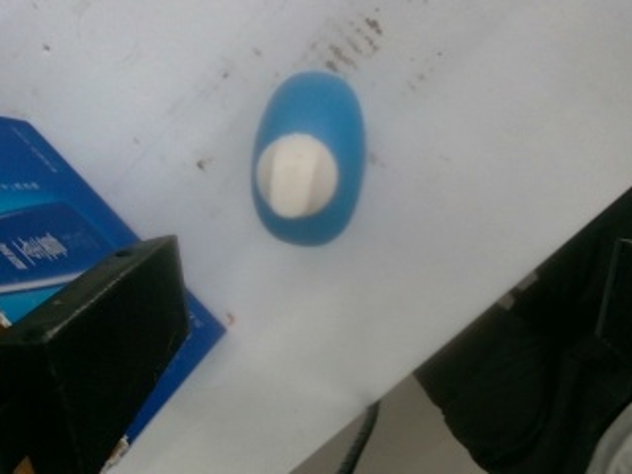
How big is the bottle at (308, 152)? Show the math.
True size ≈ 8.3 cm
Opposite edges: (308, 74), (308, 243)
Size in pixels = 243 − 74 = 169 px
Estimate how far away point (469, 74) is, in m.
0.344
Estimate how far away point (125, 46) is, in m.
0.347
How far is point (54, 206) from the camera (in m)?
0.304
